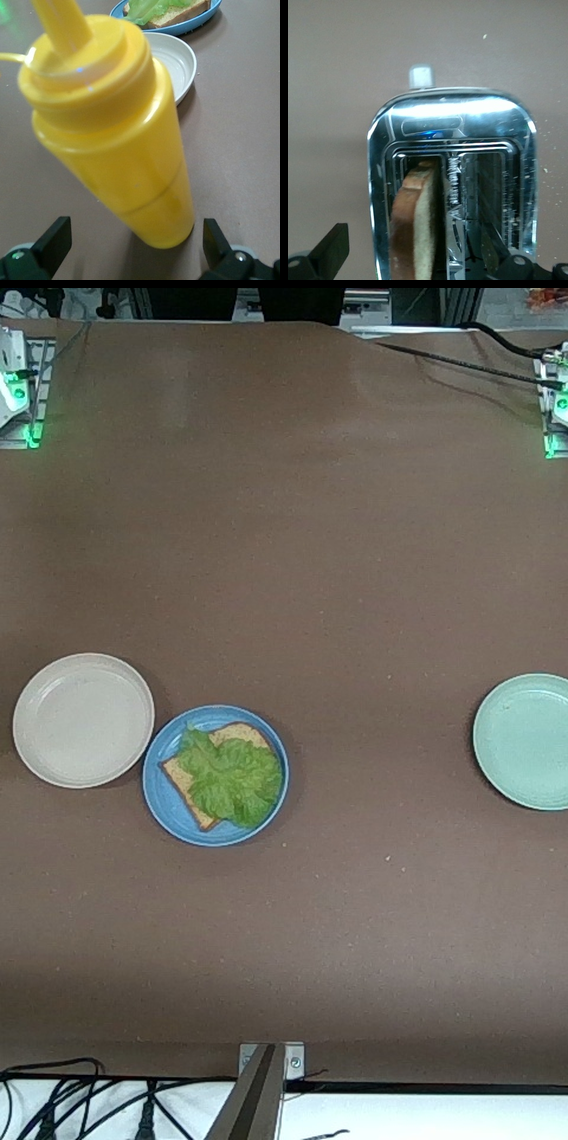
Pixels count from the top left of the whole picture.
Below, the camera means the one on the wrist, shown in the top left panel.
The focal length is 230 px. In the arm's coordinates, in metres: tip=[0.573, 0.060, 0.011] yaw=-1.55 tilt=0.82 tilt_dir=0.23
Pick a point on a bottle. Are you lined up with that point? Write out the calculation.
Bottle: at (111, 128)
Spot straight below the gripper: (139, 222)
Error right in the picture ≈ 0.025 m (measured in the arm's xy plane; from this camera angle, the point appears left of the landing spot)
Error up in the picture ≈ -0.017 m (measured in the arm's xy plane; from this camera angle, the point appears above the landing spot)
Picture right, in the arm's axes = (cos(yaw), sin(yaw)) = (cos(-1.55), sin(-1.55)) = (0.021, -1.000)
Picture up, in the arm's axes = (-sin(yaw), cos(yaw)) = (1.000, 0.021)
Move = error right · picture right + error up · picture up = 0.025 · (0.021, -1.000) + (-0.017) · (1.000, 0.021) = (-0.016, -0.025) m
Target = tip + move = (0.573, 0.060) + (-0.016, -0.025) = (0.557, 0.035) m
Distance to move = √((-0.016)² + (-0.025)²) = 0.030 m
Lined up (within 0.02 m)? 0.030 ≥ 0.02, so no
